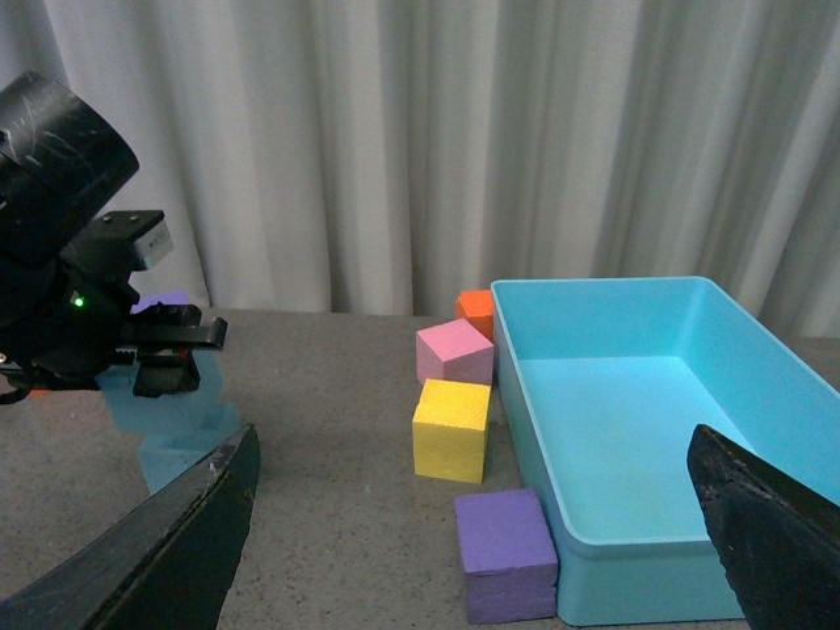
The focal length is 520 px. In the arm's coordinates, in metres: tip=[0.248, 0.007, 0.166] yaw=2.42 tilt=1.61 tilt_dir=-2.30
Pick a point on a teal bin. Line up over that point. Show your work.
Teal bin: pixel (630, 435)
Spot straight below the gripper: below the image
Offset right in the image ≈ 0.183 m
Offset up in the image ≈ 0.306 m
Image right, in the arm's axes = (cos(yaw), sin(yaw)) = (cos(2.42), sin(2.42)) = (-0.751, 0.661)
Image up, in the arm's axes = (-sin(yaw), cos(yaw)) = (-0.661, -0.751)
Move = offset right × image right + offset up × image up = 0.183 × (-0.751, 0.661) + 0.306 × (-0.661, -0.751) = (-0.340, -0.109) m
New position = tip + move = (0.248, 0.007) + (-0.340, -0.109) = (-0.092, -0.102) m
Length of the move = √((-0.340)² + (-0.109)²) = 0.357 m
Lined up already (within 0.02 m)? 0.357 ≥ 0.02, so no
